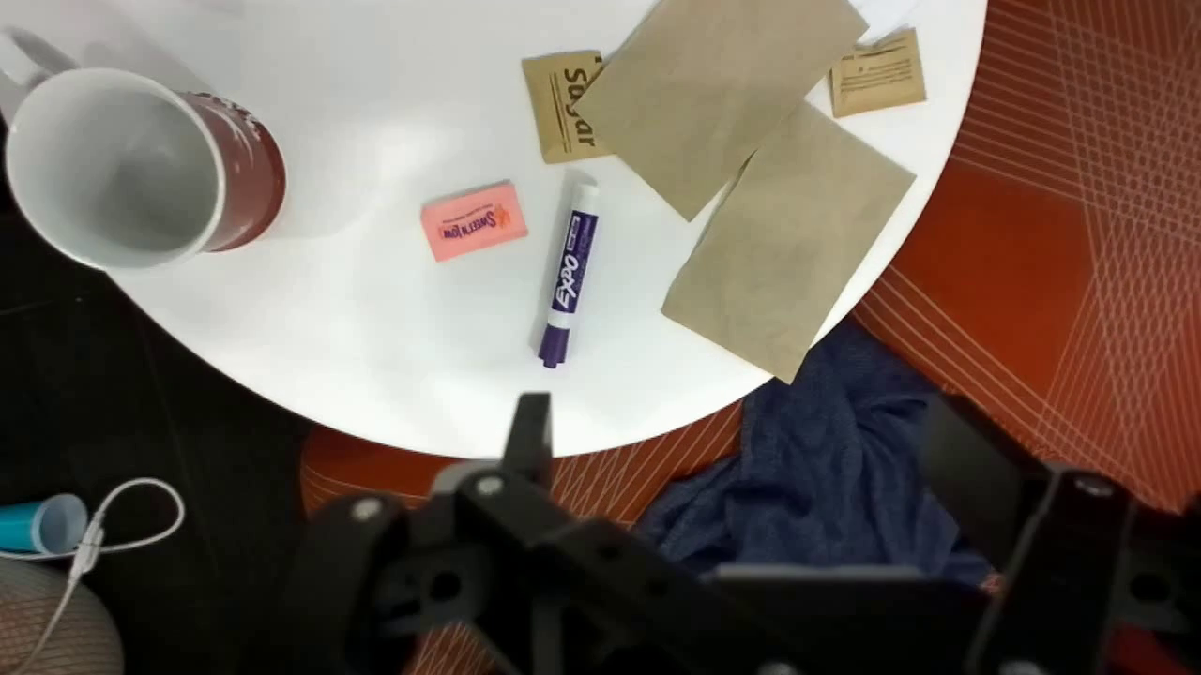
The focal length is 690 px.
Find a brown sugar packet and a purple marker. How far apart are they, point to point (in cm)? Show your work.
Brown sugar packet: pixel (560, 73), depth ≈ 41.9 cm
Purple marker: pixel (582, 223), depth ≈ 43.2 cm
Offset in the image plane ≈ 9.0 cm
Depth offset = 43.2 - 41.9 = 1.3 cm
Total distance = √(offset in the image plane² + depth offset²) = √(9.0² + 1.3²) = 9.1 cm
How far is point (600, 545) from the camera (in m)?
0.09
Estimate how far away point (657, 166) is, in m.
0.44
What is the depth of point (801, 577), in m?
0.10
